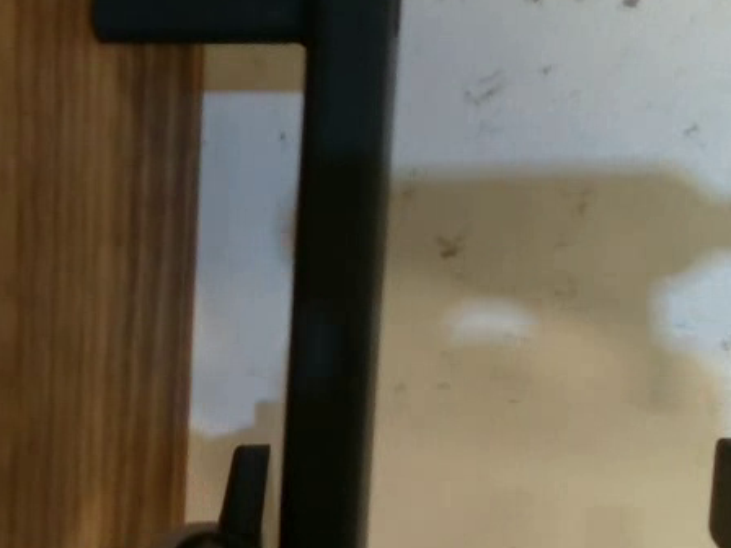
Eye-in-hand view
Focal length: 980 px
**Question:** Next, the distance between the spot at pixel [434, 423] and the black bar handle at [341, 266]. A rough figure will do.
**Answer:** Approximately 0.08 m.

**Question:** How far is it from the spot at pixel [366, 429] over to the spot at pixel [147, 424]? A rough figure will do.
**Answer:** Approximately 0.07 m.

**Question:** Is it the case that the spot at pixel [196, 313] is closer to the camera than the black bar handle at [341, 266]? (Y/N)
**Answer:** N.

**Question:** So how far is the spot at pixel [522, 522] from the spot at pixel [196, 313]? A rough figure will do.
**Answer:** Approximately 0.10 m.

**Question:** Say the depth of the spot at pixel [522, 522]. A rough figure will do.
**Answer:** Approximately 0.24 m.

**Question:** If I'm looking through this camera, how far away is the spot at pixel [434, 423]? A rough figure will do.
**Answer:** Approximately 0.24 m.

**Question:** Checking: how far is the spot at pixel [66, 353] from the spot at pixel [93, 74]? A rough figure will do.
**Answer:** Approximately 0.05 m.

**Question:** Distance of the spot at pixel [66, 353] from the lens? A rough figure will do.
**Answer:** Approximately 0.18 m.

